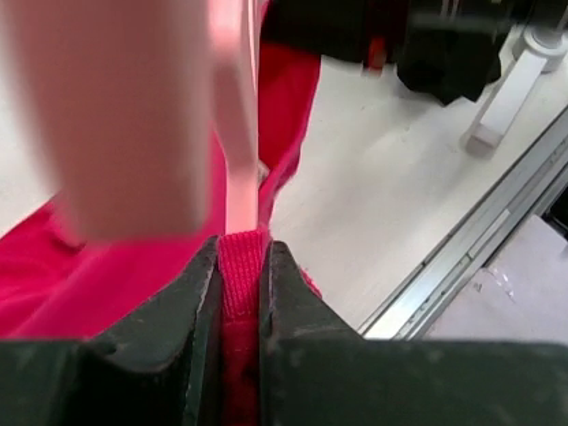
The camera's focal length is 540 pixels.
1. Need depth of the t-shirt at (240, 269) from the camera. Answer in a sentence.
The camera is separated from the t-shirt at (240, 269) by 117 mm.
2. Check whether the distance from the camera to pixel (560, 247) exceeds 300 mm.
yes
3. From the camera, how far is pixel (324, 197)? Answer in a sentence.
From the viewpoint of this photo, pixel (324, 197) is 534 mm away.
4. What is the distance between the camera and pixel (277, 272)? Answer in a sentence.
The distance between the lens and pixel (277, 272) is 114 mm.
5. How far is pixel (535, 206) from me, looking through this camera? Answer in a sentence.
The distance between the lens and pixel (535, 206) is 564 mm.
